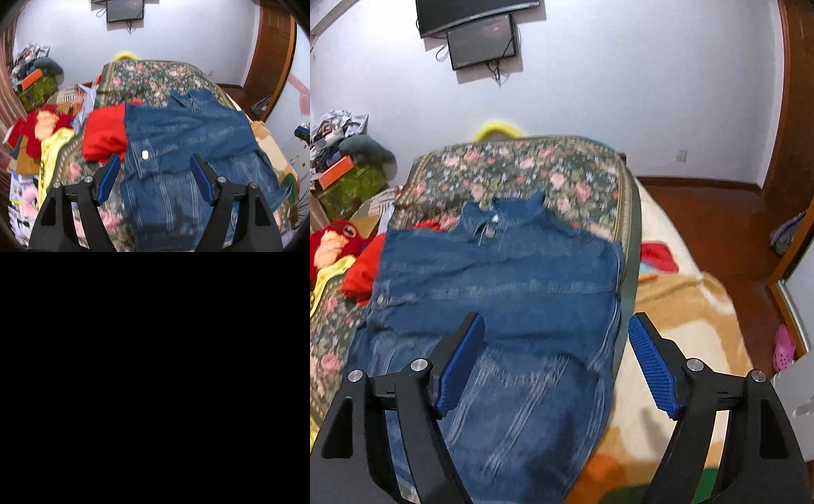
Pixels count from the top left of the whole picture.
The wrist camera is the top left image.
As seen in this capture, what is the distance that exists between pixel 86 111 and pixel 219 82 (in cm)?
201.9

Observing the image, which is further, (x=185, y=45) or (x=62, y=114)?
(x=185, y=45)

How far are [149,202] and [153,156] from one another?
115 millimetres

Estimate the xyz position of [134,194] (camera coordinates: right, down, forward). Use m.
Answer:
(-0.048, 0.159, 0.236)

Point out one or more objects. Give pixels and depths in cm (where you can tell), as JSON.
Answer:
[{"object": "floral bedspread", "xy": [155, 81], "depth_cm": 60.6}, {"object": "red garment", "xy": [104, 132], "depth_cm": 31.3}, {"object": "blue denim jacket", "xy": [186, 136], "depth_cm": 33.2}, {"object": "red plush toy", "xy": [40, 126]}]

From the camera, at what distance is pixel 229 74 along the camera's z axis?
1660 mm

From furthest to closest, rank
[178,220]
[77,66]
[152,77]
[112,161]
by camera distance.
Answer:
1. [77,66]
2. [152,77]
3. [178,220]
4. [112,161]

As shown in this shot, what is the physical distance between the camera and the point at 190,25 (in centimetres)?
103.1

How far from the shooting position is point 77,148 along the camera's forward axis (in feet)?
1.06

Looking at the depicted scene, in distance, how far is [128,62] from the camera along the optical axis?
631 millimetres

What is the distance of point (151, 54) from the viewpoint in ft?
4.17

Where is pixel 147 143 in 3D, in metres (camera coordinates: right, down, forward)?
(-0.021, 0.048, 0.307)

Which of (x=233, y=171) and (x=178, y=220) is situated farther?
(x=233, y=171)

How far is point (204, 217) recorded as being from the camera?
172 millimetres

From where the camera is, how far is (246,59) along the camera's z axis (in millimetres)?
1441

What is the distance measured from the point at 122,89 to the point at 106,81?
10.0 cm

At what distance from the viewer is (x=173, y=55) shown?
4.351 ft

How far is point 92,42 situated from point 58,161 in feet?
4.43
